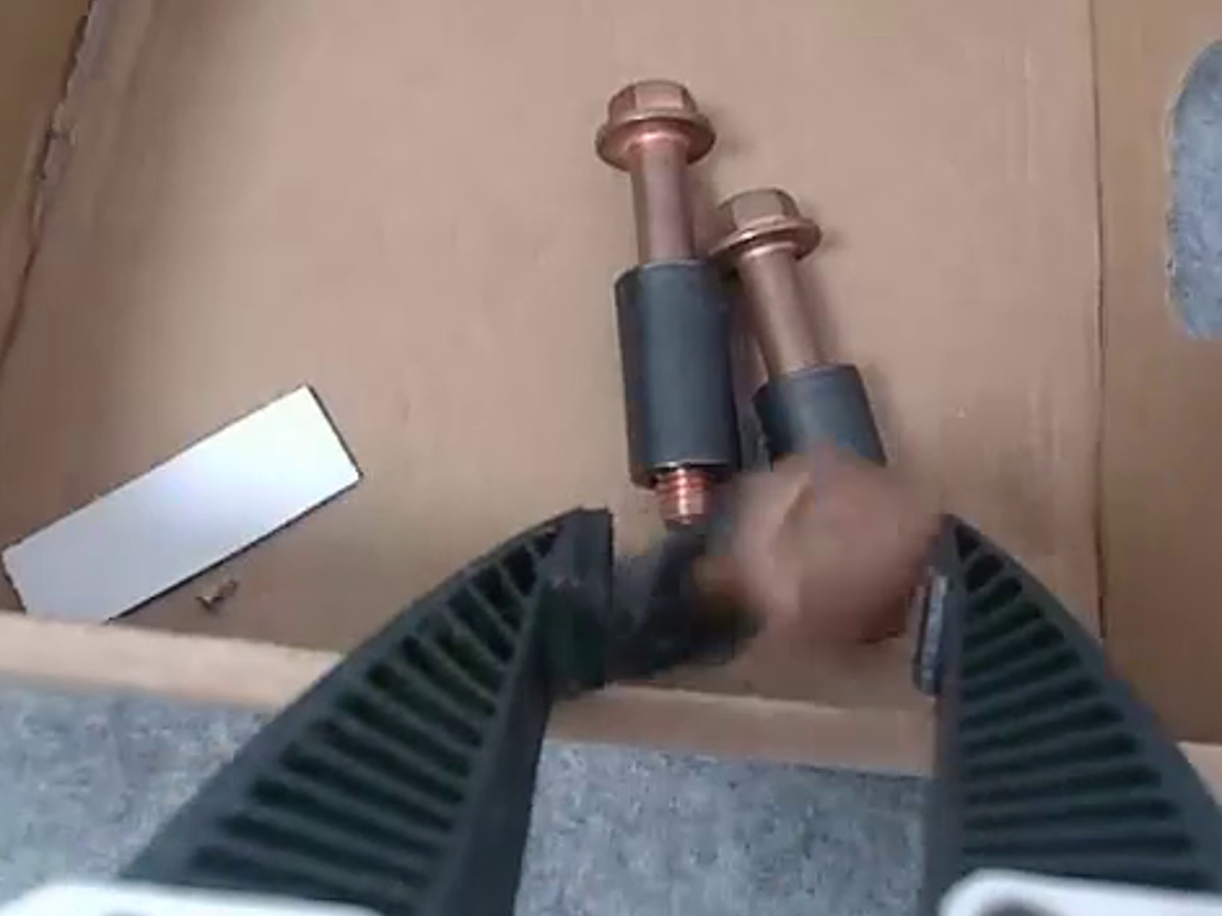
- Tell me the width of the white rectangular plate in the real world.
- Somewhere near 1.8 cm.
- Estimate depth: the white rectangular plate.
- About 18.4 cm from the camera.
